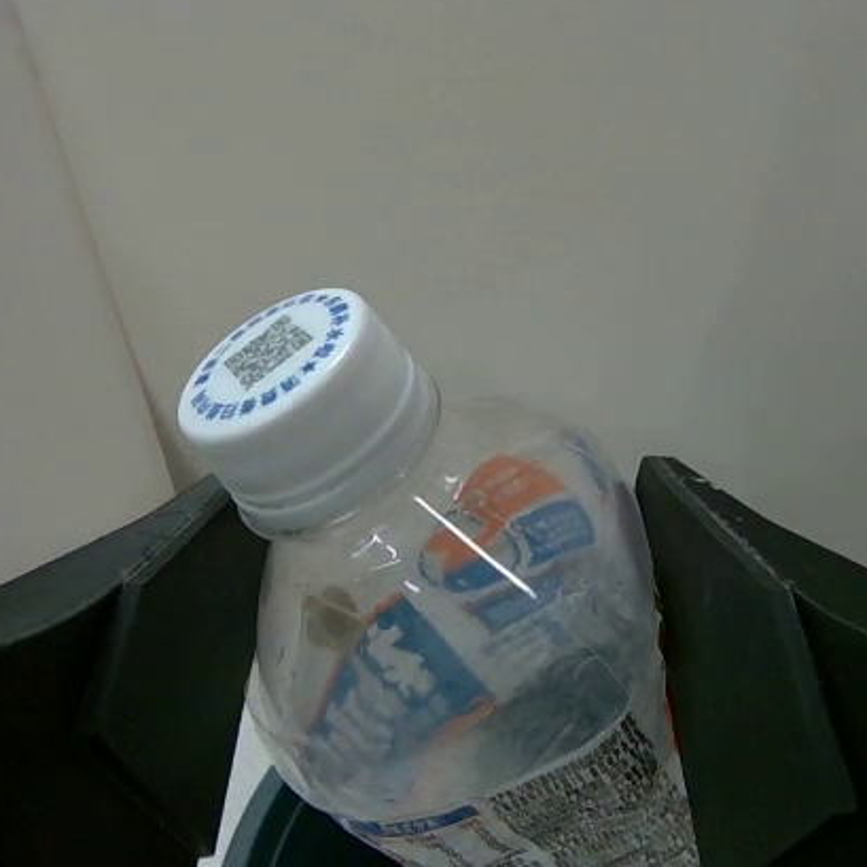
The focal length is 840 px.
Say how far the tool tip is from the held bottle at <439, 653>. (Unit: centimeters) I estimate 4.9 centimeters.
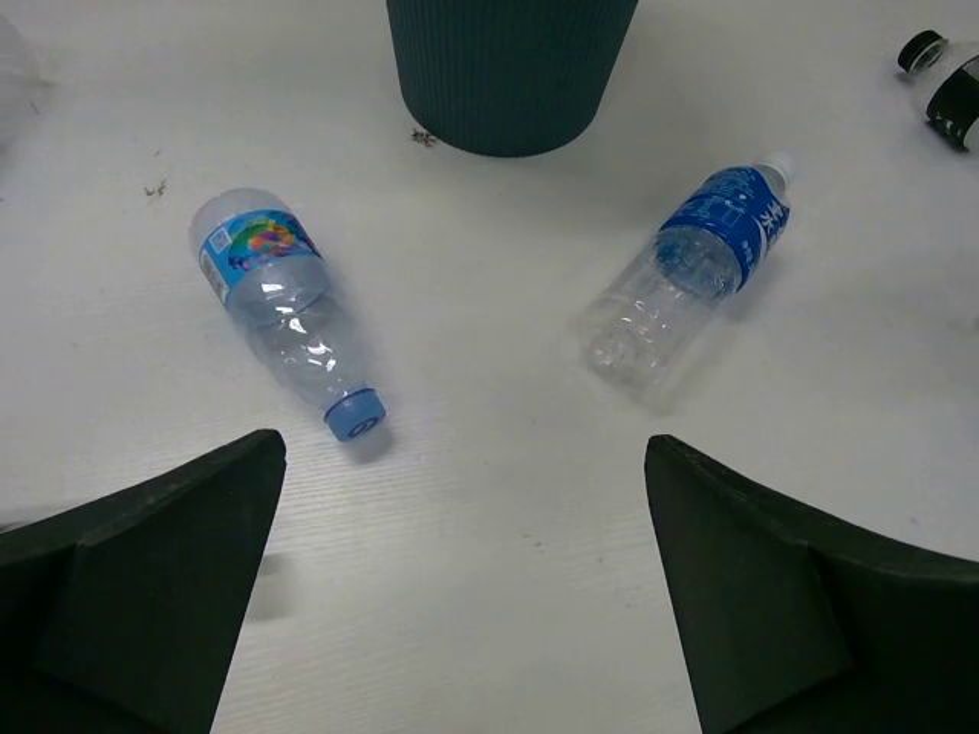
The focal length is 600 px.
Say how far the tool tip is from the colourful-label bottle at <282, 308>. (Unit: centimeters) I estimate 22.0 centimeters.
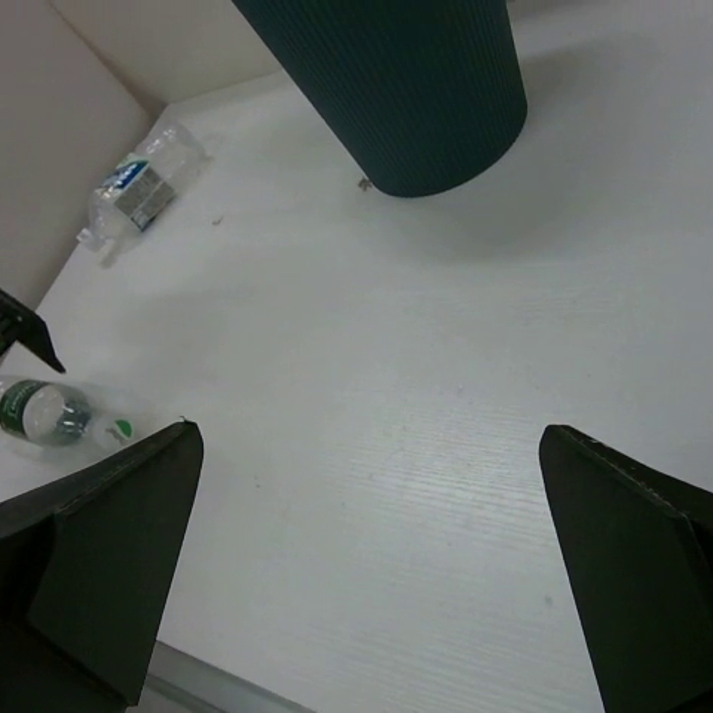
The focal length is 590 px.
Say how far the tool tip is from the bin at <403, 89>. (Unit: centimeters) I estimate 36.1 centimeters.
